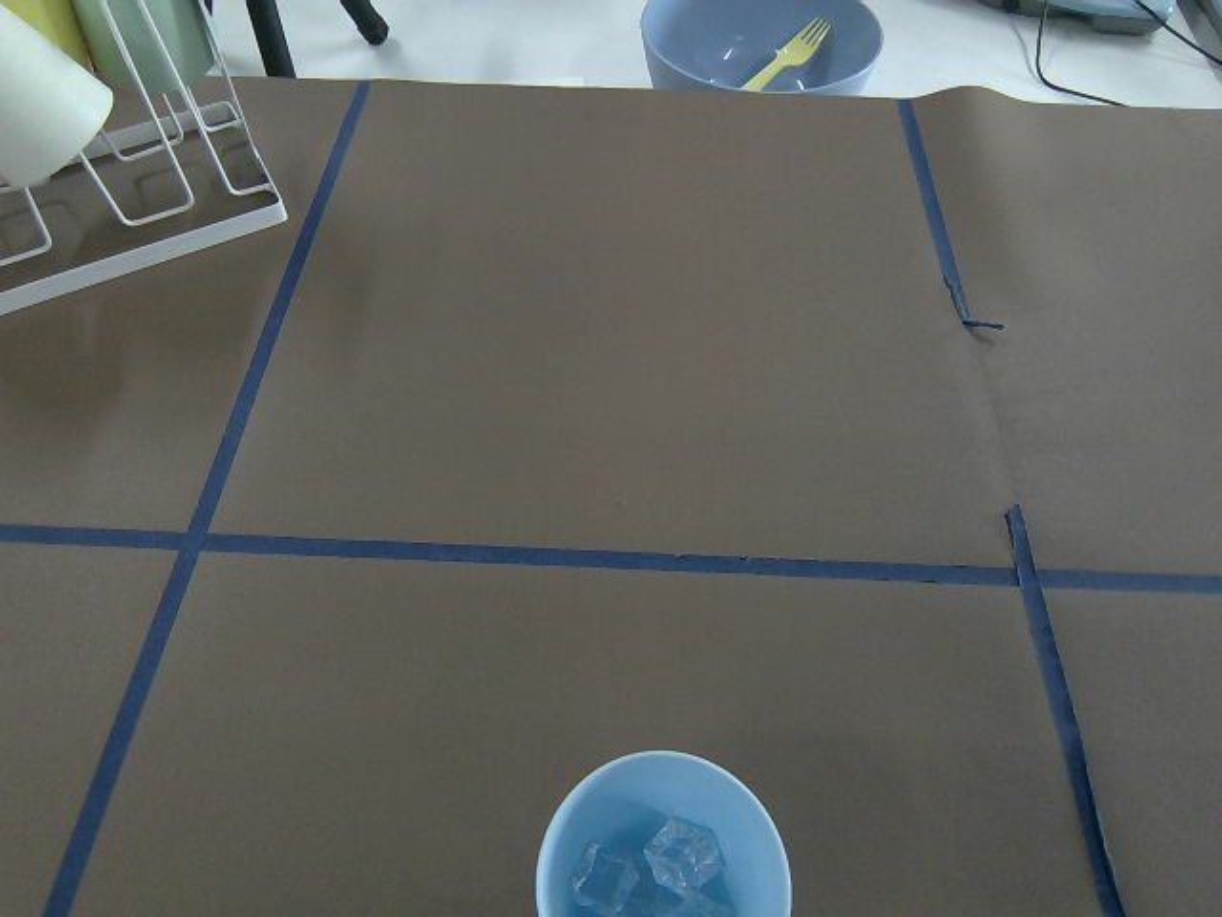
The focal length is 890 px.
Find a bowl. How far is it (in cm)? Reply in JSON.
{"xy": [701, 42], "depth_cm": 76.8}
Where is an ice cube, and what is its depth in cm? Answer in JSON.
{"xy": [684, 854], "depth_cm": 31.7}
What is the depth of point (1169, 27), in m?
0.899
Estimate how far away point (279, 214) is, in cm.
56.1
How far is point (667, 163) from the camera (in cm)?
60.3
